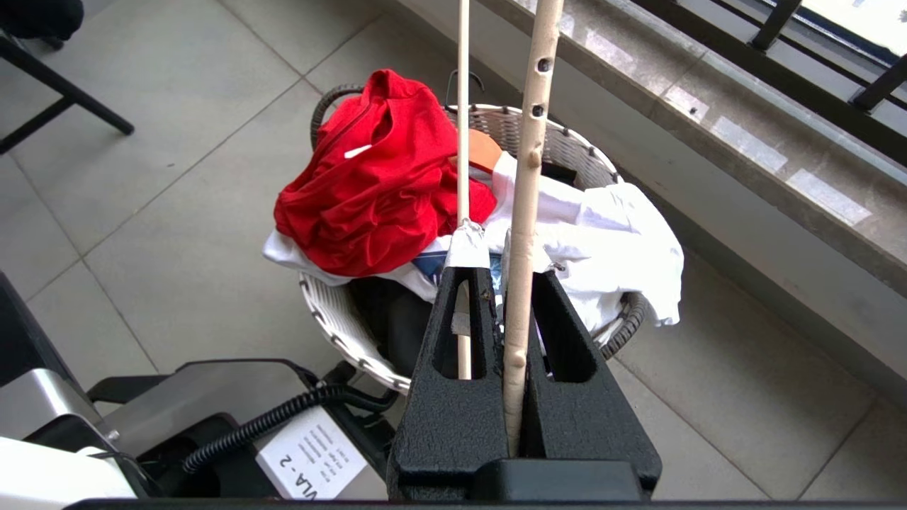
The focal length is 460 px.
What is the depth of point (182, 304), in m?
0.894
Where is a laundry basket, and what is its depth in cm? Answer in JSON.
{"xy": [571, 153], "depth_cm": 54.1}
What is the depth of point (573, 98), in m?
0.736
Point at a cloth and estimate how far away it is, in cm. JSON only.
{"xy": [366, 207], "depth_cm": 43.5}
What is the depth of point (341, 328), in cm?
52.3
